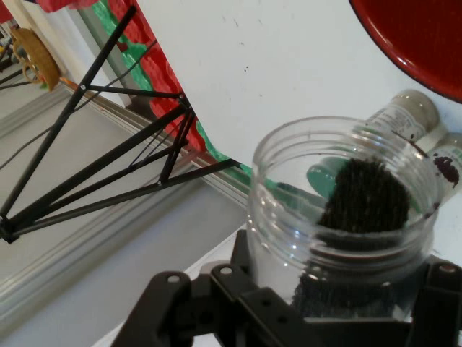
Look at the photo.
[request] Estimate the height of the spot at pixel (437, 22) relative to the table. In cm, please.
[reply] 3.4 cm
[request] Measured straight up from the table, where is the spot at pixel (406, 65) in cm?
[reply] 6.0 cm
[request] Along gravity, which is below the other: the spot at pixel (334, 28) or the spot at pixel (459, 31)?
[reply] the spot at pixel (334, 28)
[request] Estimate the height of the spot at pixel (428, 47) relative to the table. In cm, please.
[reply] 4.7 cm
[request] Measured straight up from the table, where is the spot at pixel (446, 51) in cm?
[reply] 4.4 cm
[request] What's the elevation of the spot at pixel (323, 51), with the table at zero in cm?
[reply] 0.0 cm
